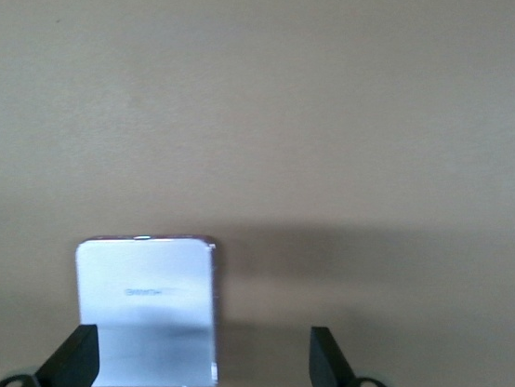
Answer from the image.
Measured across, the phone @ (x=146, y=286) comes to 8 centimeters.
